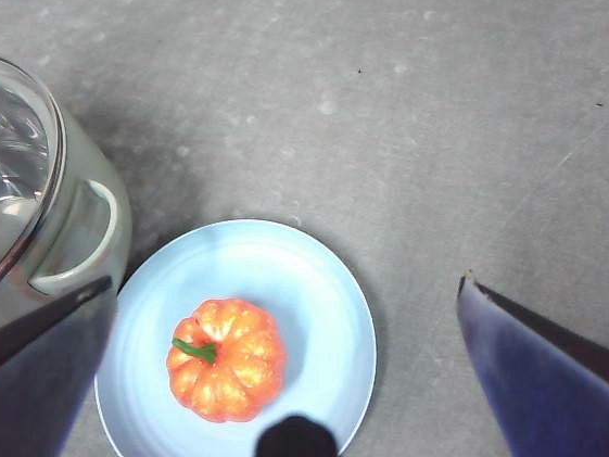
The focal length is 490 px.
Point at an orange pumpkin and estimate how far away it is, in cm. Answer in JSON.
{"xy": [226, 359], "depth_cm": 31.2}
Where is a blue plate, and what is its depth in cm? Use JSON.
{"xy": [266, 264], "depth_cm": 39.8}
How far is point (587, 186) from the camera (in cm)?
41.3
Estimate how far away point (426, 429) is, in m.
0.337
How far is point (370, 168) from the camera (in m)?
0.439
